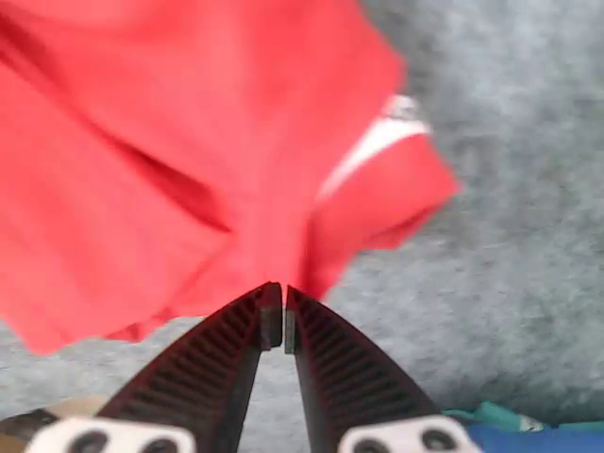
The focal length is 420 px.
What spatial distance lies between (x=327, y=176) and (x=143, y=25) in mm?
68

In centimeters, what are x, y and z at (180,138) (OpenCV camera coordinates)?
(-4.2, -2.9, 13.7)

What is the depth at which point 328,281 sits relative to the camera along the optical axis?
6.13 inches

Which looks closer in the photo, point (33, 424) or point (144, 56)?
point (144, 56)

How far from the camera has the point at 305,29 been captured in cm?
11.5

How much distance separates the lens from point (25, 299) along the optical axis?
0.607 ft

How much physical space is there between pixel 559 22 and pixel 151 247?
14.9cm

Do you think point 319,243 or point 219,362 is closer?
point 219,362

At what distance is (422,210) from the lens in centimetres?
13.8

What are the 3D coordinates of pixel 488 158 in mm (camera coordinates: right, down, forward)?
(55, -21, 132)

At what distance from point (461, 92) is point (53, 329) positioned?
195 mm

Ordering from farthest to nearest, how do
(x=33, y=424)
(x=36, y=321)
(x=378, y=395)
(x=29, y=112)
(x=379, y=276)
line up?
(x=33, y=424), (x=36, y=321), (x=379, y=276), (x=29, y=112), (x=378, y=395)

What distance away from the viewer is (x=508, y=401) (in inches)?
7.93

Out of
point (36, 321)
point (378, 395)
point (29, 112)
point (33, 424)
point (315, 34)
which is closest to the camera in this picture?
point (378, 395)

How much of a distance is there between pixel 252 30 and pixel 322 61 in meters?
0.021

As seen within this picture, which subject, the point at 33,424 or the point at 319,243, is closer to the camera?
the point at 319,243

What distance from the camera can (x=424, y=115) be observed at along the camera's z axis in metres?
0.127

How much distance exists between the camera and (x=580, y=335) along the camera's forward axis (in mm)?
172

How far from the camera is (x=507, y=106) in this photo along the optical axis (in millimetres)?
123

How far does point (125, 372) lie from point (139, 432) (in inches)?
6.39

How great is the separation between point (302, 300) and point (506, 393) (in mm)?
129

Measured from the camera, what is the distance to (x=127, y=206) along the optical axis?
0.508ft

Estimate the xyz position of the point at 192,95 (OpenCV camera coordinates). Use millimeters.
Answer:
(-36, -40, 129)
